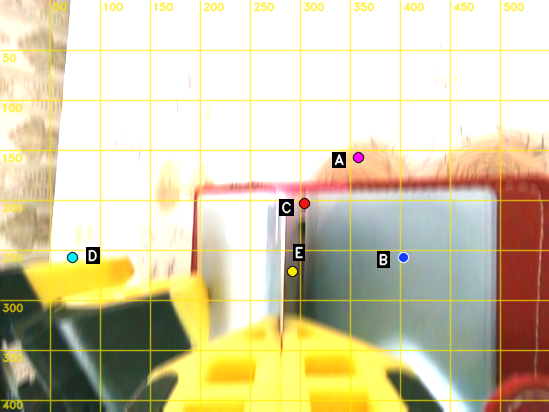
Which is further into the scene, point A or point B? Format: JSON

{"value": "point A"}

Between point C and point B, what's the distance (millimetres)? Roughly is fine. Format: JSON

{"value_mm": 40}

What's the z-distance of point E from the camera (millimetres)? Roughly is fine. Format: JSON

{"value_mm": 117}

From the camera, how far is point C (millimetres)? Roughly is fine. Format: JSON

{"value_mm": 120}

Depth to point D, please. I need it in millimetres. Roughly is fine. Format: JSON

{"value_mm": 389}

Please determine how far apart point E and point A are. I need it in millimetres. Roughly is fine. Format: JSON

{"value_mm": 47}

